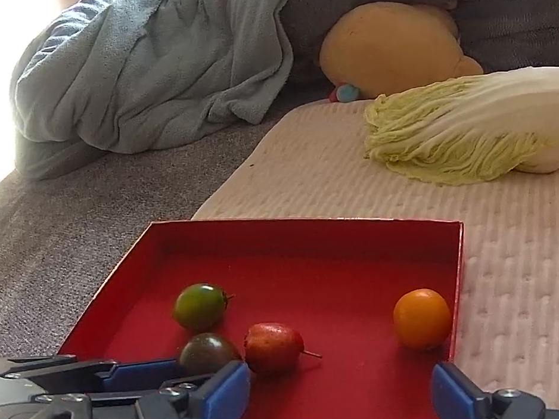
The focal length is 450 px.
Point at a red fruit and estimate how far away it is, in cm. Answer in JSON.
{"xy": [273, 345], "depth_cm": 23.6}
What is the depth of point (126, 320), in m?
0.306
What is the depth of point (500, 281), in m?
0.262
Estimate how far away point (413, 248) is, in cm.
28.3
